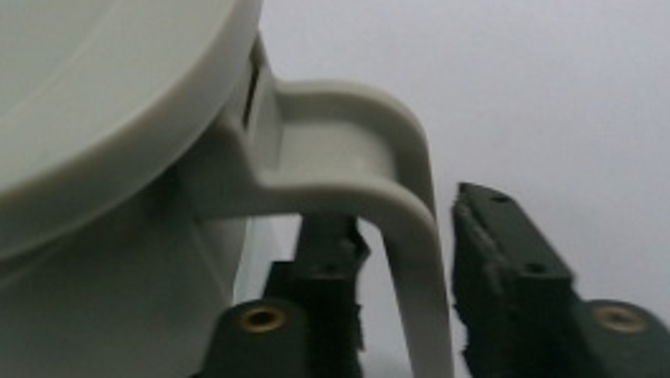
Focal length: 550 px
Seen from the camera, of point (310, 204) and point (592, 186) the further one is point (592, 186).
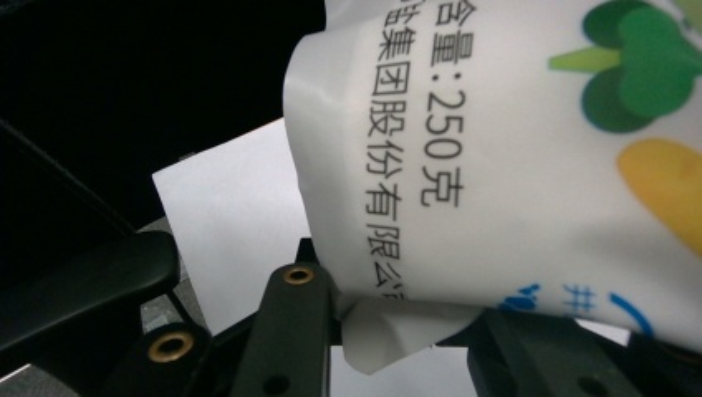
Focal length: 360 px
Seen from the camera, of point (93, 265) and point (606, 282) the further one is point (93, 265).
